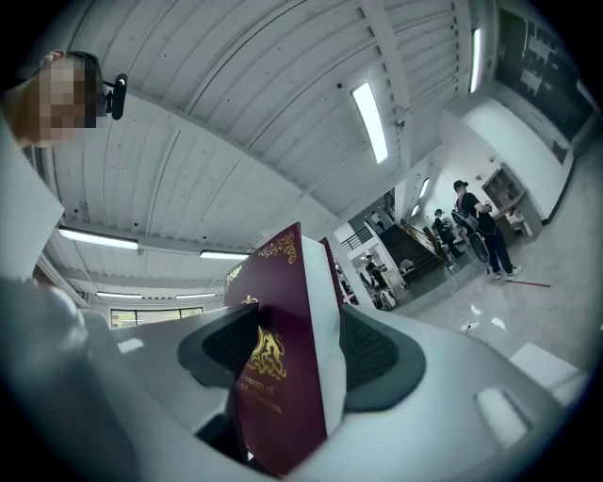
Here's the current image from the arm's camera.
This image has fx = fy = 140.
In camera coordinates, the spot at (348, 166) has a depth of 238 centimeters.
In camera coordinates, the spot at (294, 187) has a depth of 219 centimeters.
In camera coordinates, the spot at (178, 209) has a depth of 175 centimeters.
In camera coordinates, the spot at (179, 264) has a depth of 276 centimeters.
